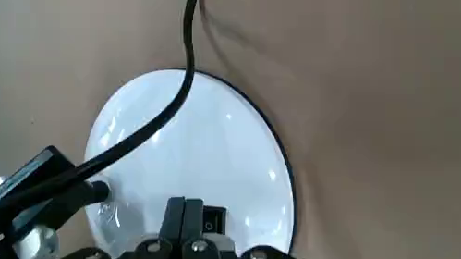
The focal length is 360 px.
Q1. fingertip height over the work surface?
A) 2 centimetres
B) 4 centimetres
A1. B

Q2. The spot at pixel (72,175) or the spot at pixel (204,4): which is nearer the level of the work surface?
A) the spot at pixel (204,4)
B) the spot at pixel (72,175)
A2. A

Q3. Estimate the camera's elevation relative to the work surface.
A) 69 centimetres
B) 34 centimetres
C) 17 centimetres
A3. C

